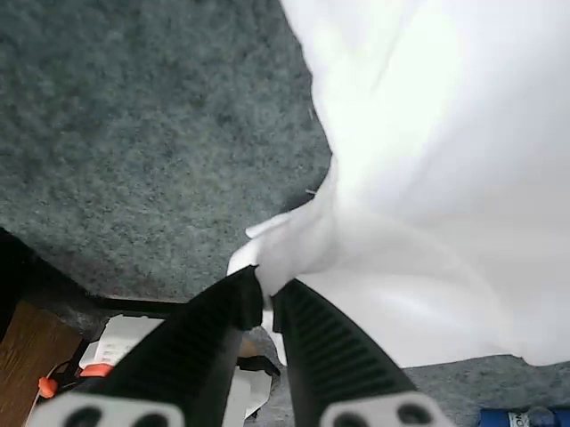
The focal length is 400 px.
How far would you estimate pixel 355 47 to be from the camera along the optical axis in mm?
114

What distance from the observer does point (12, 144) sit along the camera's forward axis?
151 millimetres

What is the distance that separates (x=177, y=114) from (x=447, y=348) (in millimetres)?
157

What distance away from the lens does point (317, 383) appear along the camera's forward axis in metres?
0.09

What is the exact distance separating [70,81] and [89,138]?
0.84 inches

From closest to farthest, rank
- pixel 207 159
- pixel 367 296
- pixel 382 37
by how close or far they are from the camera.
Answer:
pixel 382 37 < pixel 207 159 < pixel 367 296

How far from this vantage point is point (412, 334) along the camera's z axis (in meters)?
0.18

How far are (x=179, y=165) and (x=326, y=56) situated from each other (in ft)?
0.22

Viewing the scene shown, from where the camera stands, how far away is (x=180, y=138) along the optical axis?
14.1cm

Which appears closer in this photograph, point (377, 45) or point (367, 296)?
point (377, 45)

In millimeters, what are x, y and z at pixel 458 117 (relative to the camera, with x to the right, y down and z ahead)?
(48, -28, 118)

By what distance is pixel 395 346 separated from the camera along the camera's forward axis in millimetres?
188

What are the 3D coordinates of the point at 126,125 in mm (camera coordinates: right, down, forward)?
(-58, -31, 140)

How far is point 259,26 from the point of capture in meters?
0.11

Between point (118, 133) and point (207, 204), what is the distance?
0.134 feet

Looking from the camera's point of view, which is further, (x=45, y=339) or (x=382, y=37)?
(x=45, y=339)

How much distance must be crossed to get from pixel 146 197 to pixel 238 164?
4.4 centimetres

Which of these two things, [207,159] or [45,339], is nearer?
[207,159]

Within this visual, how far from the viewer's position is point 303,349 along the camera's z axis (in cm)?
9.6

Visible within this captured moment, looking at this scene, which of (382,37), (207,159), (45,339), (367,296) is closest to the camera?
(382,37)

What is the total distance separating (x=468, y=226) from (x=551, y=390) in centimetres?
14.2

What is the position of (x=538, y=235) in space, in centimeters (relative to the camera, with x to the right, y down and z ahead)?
(8.6, 0.8, 14.3)

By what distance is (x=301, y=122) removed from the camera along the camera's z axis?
0.430 feet
